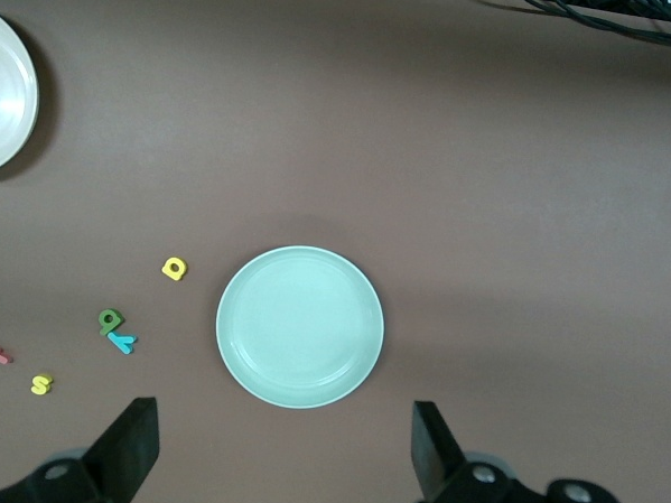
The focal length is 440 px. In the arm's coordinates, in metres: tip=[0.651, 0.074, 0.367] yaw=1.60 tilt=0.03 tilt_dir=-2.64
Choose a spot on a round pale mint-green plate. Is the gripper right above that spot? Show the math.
Round pale mint-green plate: at (300, 323)
Where the gripper would land: (310, 275)
Offset right in the picture: about -0.014 m
Offset up in the picture: about -0.059 m
Picture right, in the arm's axes = (cos(yaw), sin(yaw)) = (cos(1.60), sin(1.60)) = (-0.029, 1.000)
Picture up, in the arm's axes = (-sin(yaw), cos(yaw)) = (-1.000, -0.029)
Move = offset right * picture right + offset up * picture up = -0.014 * (-0.029, 1.000) + (-0.059) * (-1.000, -0.029) = (0.059, -0.012) m
New position = tip + move = (0.651, 0.074) + (0.059, -0.012) = (0.710, 0.062) m
Distance to move = sqrt(0.059^2 + (-0.012)^2) = 0.060 m
Lined up (within 0.02 m)? 0.060 >= 0.02, so no
